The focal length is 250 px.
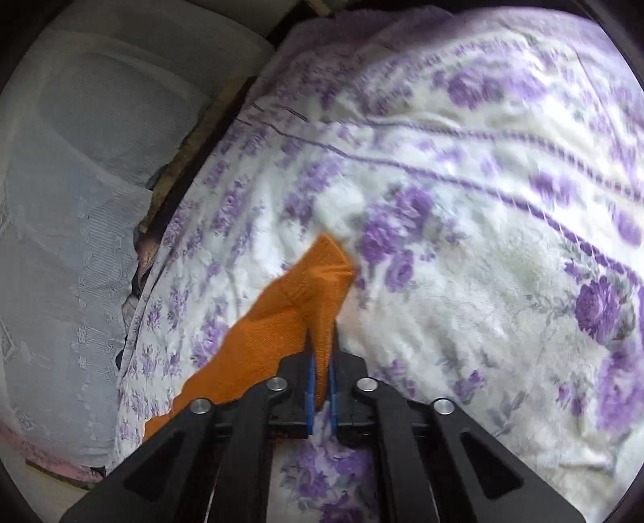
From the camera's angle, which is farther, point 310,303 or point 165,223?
point 165,223

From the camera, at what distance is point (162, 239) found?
348 millimetres

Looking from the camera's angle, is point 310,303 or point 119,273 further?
point 119,273

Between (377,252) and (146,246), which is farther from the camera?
(146,246)

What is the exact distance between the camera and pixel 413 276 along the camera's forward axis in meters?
0.081

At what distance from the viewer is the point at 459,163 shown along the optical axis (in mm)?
80

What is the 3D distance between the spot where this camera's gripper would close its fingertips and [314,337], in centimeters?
3.0

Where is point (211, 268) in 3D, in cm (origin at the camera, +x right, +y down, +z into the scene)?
(-12.2, -0.7, 24.9)

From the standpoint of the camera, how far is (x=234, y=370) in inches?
5.14

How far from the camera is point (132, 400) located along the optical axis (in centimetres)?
38.6

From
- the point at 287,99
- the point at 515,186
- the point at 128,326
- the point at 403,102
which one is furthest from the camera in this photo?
the point at 128,326

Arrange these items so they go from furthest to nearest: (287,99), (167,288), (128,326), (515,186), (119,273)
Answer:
(128,326) → (119,273) → (167,288) → (287,99) → (515,186)

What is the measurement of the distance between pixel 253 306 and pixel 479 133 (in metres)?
0.147

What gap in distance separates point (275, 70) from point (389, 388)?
47.3cm

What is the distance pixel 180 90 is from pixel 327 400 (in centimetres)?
61.3

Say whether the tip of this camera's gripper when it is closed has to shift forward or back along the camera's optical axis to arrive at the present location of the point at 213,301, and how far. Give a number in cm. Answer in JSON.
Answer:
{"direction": "forward", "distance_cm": 7.7}

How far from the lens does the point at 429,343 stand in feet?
0.223

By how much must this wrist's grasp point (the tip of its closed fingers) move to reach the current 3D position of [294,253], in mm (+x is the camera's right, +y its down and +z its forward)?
(-18, -49, 15)

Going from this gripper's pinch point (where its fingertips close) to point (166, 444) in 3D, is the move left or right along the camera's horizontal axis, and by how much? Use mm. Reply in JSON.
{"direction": "left", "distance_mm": 44}

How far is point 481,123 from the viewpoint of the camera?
0.249 ft

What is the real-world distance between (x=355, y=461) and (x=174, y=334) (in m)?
0.288

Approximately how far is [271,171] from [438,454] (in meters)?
0.248

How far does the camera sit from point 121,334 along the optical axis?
0.516m

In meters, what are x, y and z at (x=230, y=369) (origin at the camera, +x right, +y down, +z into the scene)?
(-0.056, 0.057, 0.133)

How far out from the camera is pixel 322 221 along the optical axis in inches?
5.36

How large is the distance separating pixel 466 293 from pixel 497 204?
0.032 m

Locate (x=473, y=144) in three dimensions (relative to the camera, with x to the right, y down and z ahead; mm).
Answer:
(61, -53, 77)
